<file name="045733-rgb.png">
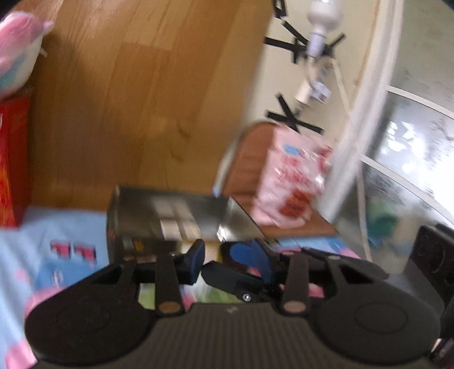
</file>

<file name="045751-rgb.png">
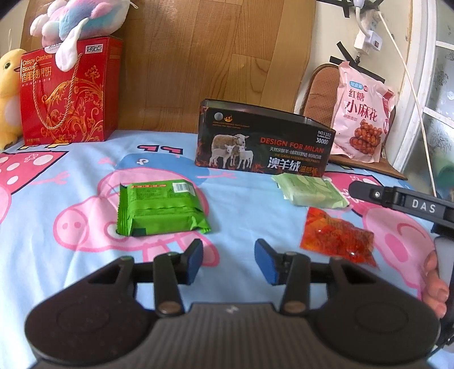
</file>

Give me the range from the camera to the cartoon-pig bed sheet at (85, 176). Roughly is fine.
21 centimeters.
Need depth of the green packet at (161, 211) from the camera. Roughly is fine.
17 centimeters.
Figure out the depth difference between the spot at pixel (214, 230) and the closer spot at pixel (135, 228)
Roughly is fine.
3 centimeters.
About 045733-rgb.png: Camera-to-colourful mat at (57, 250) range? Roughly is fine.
22 centimeters.
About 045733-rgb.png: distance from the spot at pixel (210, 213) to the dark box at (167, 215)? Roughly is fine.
8 centimeters.
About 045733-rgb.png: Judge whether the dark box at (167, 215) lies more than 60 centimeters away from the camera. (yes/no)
No.
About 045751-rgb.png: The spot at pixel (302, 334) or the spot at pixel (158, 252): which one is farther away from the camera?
The spot at pixel (158, 252).
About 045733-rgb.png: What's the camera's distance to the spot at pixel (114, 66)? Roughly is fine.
26 centimeters.
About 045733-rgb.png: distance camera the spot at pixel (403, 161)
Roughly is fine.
48 centimeters.
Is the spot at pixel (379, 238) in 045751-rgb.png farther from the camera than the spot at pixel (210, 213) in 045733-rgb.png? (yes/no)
No.
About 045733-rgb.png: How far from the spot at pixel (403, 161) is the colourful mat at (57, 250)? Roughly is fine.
83 centimeters.
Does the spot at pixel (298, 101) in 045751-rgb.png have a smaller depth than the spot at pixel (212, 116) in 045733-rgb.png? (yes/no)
No.
